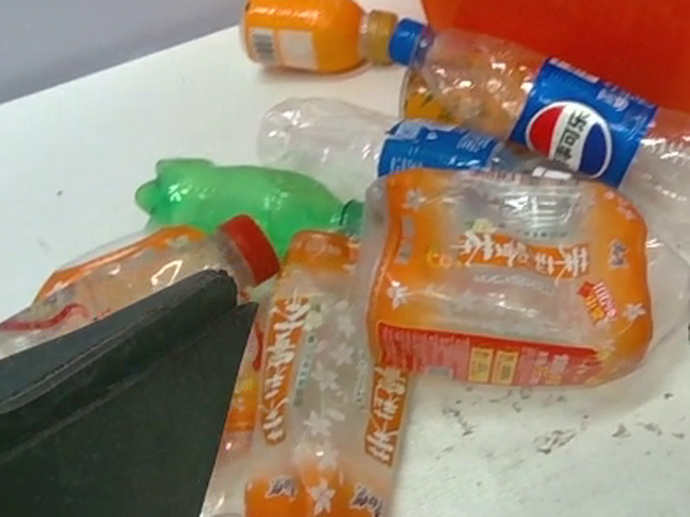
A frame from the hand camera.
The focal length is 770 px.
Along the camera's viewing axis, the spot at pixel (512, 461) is 15.5 inches out.
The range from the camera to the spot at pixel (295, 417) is 15.3 inches.
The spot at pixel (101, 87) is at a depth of 27.3 inches.
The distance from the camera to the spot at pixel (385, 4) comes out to 26.3 inches.
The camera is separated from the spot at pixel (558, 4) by 17.7 inches.
